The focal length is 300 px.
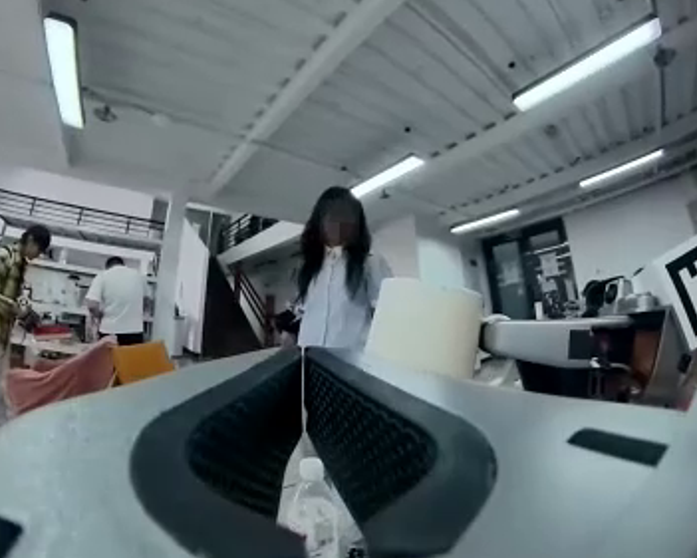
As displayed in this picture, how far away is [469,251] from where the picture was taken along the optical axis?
628.8cm

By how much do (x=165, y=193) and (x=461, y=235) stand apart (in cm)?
552.4

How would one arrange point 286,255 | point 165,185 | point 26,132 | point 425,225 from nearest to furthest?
point 26,132 → point 165,185 → point 425,225 → point 286,255

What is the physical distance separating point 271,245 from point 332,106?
4026mm

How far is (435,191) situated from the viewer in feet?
14.783

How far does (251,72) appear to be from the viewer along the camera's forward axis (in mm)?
1912

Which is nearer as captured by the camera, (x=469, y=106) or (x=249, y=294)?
(x=469, y=106)

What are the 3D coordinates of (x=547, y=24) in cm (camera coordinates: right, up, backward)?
(159.9, 175.6, -156.5)

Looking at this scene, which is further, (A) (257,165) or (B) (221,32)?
(A) (257,165)

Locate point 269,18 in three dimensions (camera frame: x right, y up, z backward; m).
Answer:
(-0.479, 1.687, -1.436)

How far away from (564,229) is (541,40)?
4.880 meters

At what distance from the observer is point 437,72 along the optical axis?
2073 millimetres

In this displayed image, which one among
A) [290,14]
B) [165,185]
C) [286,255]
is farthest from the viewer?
[286,255]

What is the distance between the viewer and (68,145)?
7.520ft

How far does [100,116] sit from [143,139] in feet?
3.377

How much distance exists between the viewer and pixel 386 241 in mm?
5569

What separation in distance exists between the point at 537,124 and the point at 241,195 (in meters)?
4.020

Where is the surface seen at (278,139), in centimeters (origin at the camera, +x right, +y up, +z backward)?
(-72.4, 146.9, -288.6)

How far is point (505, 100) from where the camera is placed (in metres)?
2.464

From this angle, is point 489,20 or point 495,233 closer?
point 489,20

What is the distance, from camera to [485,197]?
16.217 feet

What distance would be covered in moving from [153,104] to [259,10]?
1447 millimetres

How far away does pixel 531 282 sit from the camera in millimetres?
6133
